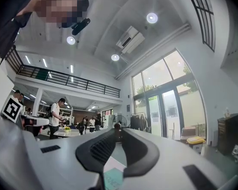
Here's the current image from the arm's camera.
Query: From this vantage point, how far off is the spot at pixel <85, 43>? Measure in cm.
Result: 370.5 centimetres
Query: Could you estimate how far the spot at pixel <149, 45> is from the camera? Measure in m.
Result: 3.347 metres
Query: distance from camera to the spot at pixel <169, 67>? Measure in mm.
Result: 2653 millimetres
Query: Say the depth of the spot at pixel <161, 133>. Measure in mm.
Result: 2317 millimetres
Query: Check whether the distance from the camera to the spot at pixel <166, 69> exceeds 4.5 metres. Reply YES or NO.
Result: NO
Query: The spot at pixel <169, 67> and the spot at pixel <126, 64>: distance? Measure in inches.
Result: 133.5 inches
